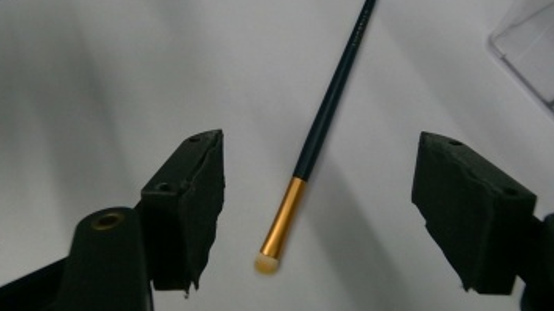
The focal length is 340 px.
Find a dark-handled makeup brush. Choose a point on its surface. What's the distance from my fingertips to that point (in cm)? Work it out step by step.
Where the fingertips would meet: pixel (312, 147), depth: about 11.2 cm
Dark-handled makeup brush: pixel (323, 119), depth: about 16.5 cm
Forward = object depth - fingertip depth = 16.5 - 11.2 = 5.3 cm
Right of the fingertips: about 0.9 cm
Down from the fingertips: about -1.1 cm
Distance = sqrt(forward^2 + right^2 + down^2) = sqrt(5.3^2 + 0.9^2 + (-1.1)^2) = 5.5 cm
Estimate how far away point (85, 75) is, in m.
0.198
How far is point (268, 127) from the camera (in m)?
0.171
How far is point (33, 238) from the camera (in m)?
0.170
